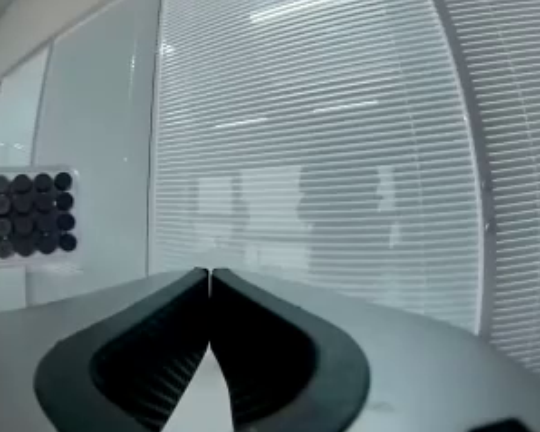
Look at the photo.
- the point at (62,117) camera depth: 114 cm
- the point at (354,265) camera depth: 77 cm
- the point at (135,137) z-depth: 97 cm
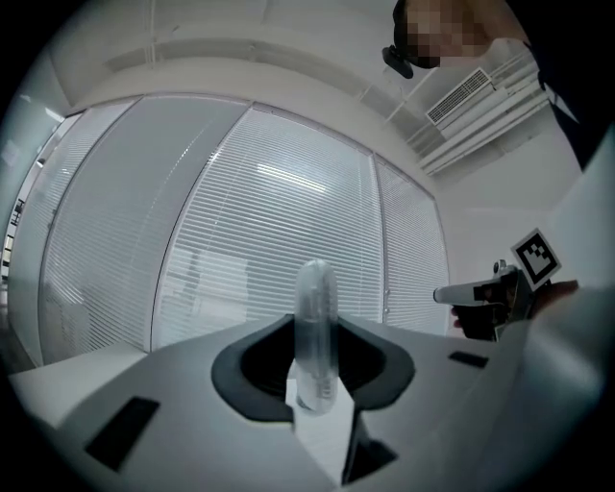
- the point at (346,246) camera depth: 72 cm
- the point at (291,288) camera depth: 57 cm
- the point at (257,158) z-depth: 65 cm
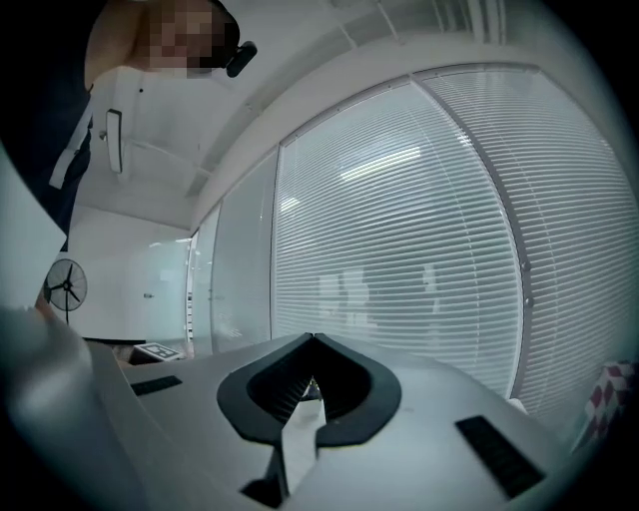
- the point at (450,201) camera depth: 39 cm
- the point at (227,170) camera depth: 163 cm
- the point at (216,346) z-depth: 119 cm
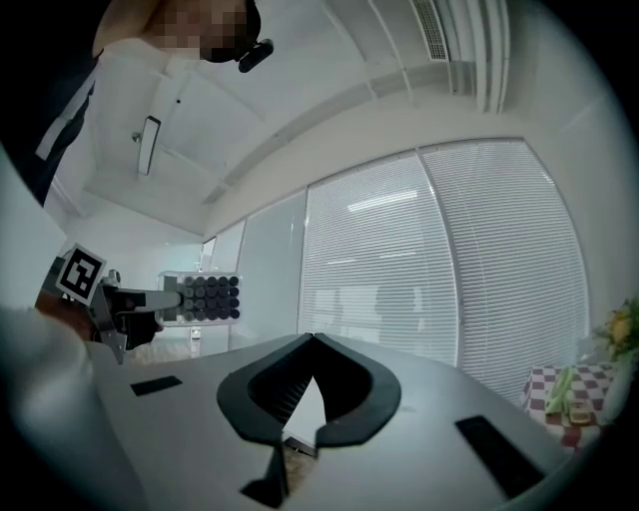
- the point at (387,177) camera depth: 100 cm
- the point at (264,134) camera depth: 168 cm
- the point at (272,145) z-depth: 188 cm
